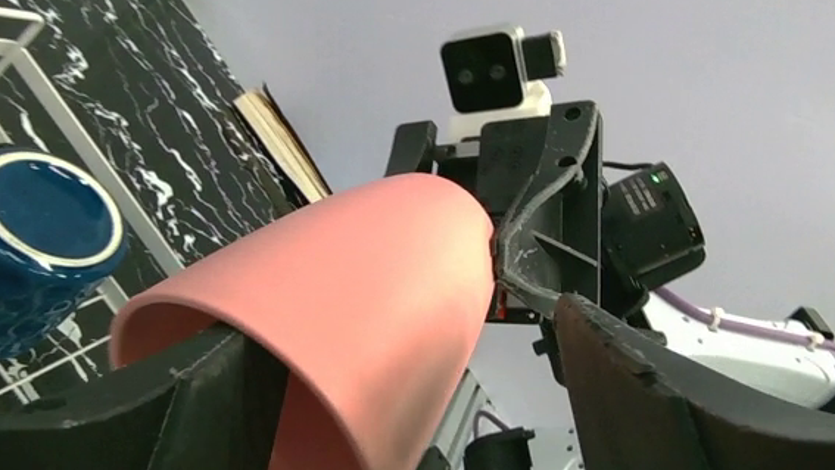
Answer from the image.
If the camera image is displayed rotated a half-turn, which side, right or left, would the dark blue cup seen at (41, 226) be on relative to the terracotta cup seen at (365, 288)? Right
If a sideways scanning beam hits the terracotta cup seen at (365, 288) after the dark blue cup seen at (41, 226), is it travelling toward the right or left? Right
For a time-of-flight sensor at the lens, would the terracotta cup seen at (365, 288) or the dark blue cup seen at (41, 226) return its echo earlier? Answer the terracotta cup seen at (365, 288) or the dark blue cup seen at (41, 226). The terracotta cup
A gripper starting at the camera moves straight at a fixed speed. Which of the terracotta cup seen at (365, 288) or the dark blue cup seen at (41, 226) takes less time to reach? The terracotta cup
